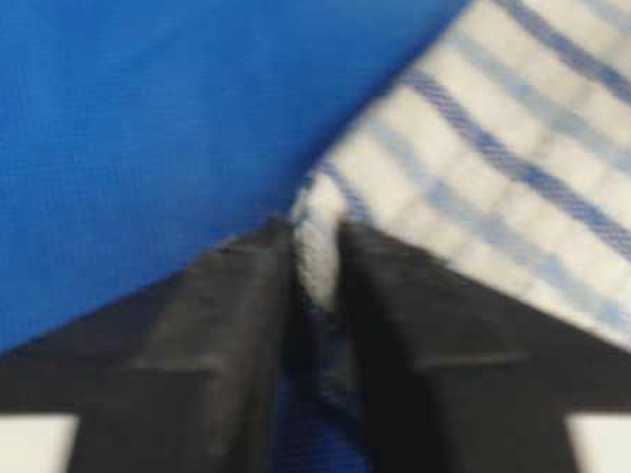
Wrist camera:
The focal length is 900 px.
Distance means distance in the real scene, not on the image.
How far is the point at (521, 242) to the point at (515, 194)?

0.9 centimeters

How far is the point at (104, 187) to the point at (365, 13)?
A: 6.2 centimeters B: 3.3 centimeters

A: 6.2 centimeters

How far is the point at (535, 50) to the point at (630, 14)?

2.2 centimeters

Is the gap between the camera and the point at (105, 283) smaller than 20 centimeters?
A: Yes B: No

A: Yes

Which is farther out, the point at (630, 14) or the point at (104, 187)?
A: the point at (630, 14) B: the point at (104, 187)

A: the point at (630, 14)

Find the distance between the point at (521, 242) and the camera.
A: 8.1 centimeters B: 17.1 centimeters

B: 17.1 centimeters

